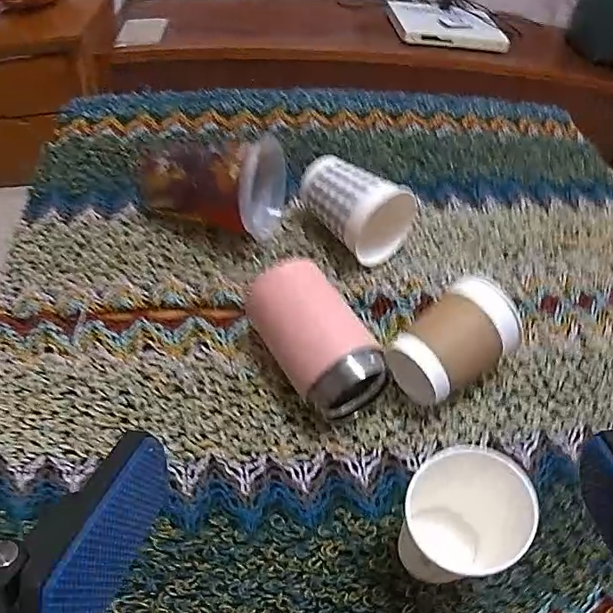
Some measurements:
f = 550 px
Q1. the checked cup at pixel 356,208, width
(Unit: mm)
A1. 60 mm

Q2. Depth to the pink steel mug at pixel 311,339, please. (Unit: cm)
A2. 34.2 cm

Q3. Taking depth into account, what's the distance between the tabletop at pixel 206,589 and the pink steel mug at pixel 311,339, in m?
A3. 0.172 m

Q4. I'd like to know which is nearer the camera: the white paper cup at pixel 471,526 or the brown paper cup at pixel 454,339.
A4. The white paper cup

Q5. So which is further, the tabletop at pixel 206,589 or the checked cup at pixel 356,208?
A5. The checked cup

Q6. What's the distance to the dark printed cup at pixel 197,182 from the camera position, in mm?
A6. 417 mm

